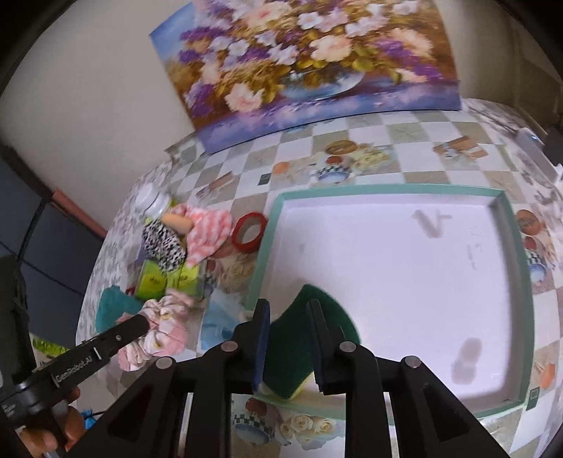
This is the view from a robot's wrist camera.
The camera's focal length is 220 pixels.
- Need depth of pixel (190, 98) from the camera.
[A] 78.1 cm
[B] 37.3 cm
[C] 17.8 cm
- B
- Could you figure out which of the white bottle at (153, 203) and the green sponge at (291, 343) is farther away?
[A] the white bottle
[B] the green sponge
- A
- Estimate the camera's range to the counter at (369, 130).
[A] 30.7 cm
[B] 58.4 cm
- A
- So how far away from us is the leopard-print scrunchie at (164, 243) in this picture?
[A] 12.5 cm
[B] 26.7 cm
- B
